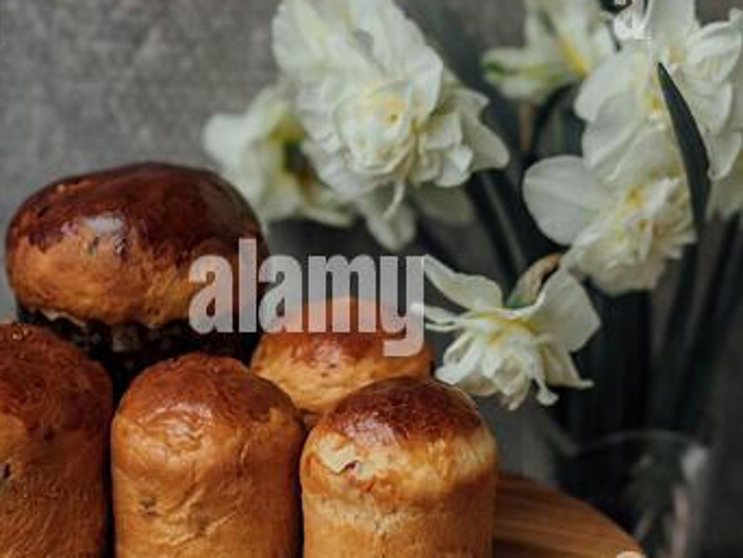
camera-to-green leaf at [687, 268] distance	87.5 cm
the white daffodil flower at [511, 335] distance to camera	77.1 cm
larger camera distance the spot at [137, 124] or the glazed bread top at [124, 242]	the spot at [137, 124]
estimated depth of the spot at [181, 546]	72.3 cm
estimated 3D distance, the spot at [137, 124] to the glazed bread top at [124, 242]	18.8 cm
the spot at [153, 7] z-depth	91.8 cm
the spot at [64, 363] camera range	73.5 cm
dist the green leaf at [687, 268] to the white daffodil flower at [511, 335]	14.0 cm
